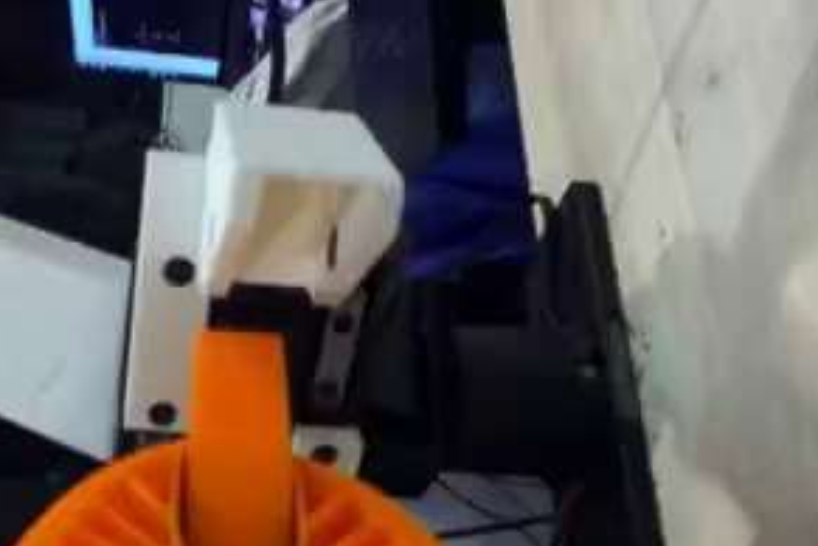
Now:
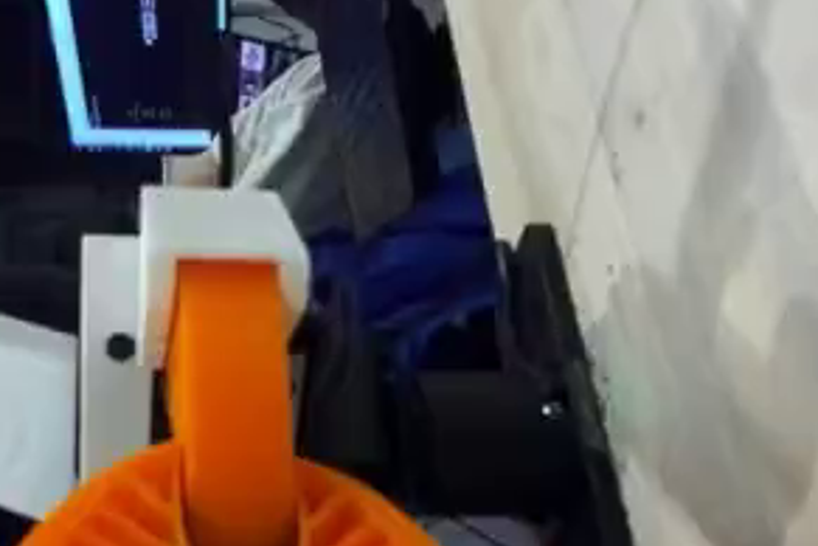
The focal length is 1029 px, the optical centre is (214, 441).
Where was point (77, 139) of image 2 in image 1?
[80, 57]
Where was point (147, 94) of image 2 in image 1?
[156, 17]
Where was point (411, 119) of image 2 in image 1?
[442, 63]
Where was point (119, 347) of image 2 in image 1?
[178, 270]
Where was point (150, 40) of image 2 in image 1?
out of view
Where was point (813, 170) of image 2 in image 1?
out of view
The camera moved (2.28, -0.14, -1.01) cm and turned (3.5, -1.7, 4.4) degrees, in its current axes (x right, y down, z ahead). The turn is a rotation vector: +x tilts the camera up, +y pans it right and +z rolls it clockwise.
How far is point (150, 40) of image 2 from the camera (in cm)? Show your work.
Same point in image 1: out of view, so can't triangulate
Estimated depth ≈ 184.8 cm
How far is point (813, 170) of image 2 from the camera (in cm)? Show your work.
Same point in image 1: out of view, so can't triangulate
Estimated depth ≈ 27.2 cm
